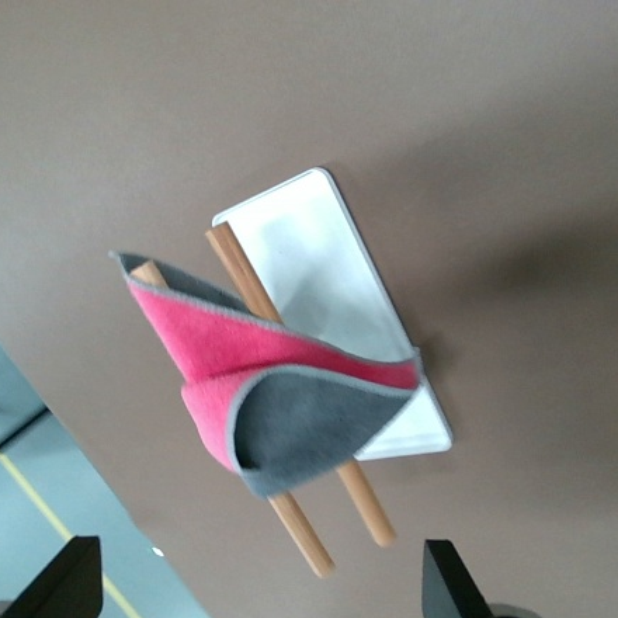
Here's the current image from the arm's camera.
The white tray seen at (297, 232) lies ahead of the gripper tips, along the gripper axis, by 0.239 m.
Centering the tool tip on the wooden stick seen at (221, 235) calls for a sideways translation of 0.032 m to the left.
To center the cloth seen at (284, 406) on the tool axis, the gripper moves 0.001 m to the right and 0.012 m up.
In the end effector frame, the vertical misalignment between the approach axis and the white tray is 0.121 m up.
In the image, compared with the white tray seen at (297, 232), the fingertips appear lower.
